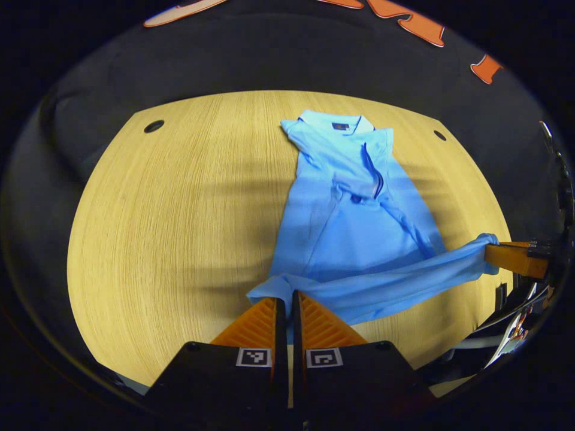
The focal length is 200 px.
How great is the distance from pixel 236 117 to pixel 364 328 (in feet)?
1.596

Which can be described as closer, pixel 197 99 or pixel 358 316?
pixel 358 316

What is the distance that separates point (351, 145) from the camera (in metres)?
0.318

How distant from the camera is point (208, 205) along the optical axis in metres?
0.254

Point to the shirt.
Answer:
(348, 233)

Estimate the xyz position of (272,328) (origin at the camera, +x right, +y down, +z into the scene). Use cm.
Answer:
(-0.9, 7.2, 9.0)

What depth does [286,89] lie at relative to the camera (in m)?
0.446

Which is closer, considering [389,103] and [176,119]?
[176,119]

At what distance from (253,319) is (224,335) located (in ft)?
0.077

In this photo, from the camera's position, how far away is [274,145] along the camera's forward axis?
321 millimetres

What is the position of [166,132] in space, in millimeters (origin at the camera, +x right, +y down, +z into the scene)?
(-273, -215, 333)

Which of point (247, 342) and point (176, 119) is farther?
point (176, 119)

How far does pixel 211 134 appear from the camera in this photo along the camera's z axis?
12.93 inches

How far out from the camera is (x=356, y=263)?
218mm

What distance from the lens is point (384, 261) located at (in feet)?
0.724

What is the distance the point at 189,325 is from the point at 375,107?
0.725 metres

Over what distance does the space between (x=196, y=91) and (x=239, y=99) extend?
145 mm

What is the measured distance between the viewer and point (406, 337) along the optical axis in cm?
16.8
